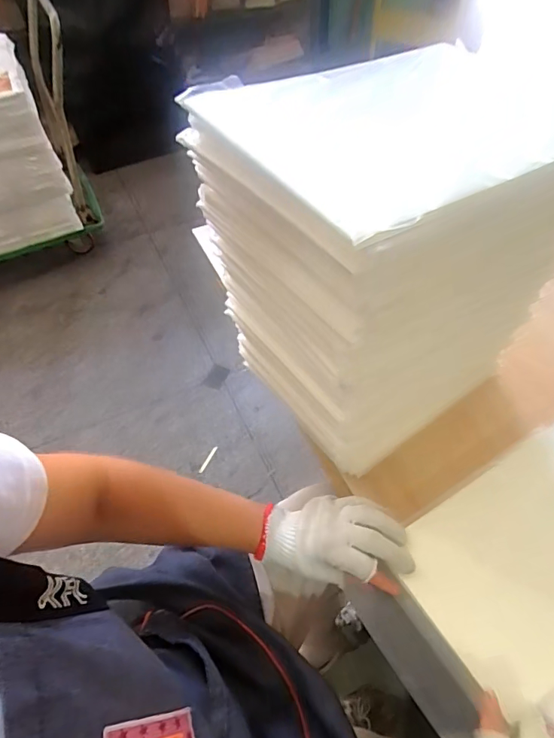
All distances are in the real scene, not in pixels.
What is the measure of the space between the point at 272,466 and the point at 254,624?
982mm

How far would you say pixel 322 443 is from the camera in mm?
481

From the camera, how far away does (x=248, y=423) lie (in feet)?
5.110

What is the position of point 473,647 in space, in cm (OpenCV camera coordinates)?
(18.6, 26.3, 38.8)

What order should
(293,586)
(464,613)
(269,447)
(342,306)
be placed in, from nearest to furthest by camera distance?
1. (342,306)
2. (464,613)
3. (293,586)
4. (269,447)

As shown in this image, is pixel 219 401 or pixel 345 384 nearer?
pixel 345 384

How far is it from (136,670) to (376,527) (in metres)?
0.261

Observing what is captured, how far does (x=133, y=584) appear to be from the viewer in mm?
483

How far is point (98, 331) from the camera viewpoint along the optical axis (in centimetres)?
191.5

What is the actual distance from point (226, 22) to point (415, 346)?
2482 millimetres

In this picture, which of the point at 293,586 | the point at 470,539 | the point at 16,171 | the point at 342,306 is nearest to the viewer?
the point at 342,306

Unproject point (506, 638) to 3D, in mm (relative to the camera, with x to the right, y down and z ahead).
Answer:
(220, 258, 393)

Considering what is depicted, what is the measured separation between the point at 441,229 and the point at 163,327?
173.9 centimetres

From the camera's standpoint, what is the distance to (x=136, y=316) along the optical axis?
6.432ft

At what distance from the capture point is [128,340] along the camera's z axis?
1.894m

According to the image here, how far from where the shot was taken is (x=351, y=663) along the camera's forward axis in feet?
2.888

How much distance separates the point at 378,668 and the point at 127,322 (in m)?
1.578

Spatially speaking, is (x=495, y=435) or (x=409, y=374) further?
(x=495, y=435)

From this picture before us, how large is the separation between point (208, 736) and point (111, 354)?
1.661 metres

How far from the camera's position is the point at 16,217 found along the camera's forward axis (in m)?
1.786

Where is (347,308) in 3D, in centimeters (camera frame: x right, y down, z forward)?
(4.5, -3.7, 28.5)

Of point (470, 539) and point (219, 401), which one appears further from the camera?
point (219, 401)

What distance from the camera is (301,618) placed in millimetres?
550
